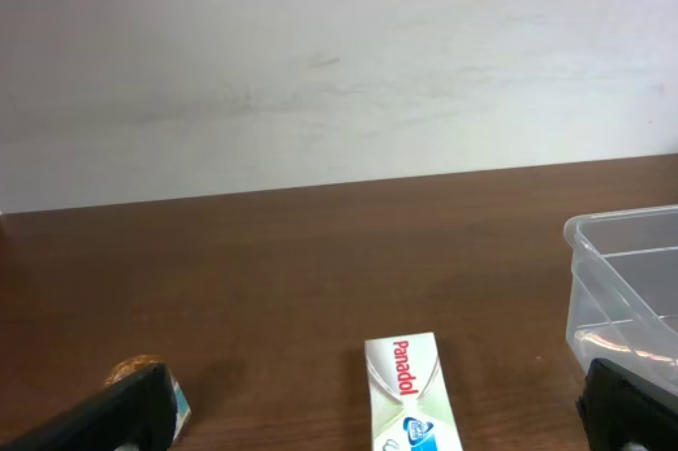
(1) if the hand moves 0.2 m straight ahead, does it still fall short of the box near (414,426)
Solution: No.
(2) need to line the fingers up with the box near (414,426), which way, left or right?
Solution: From the hand's current position, the box near (414,426) is to the right.
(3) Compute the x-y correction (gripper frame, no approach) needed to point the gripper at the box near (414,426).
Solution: The in-plane displacement from the gripper axis to the box near (414,426) amounts to 0.019 m to the right and 0.131 m down.
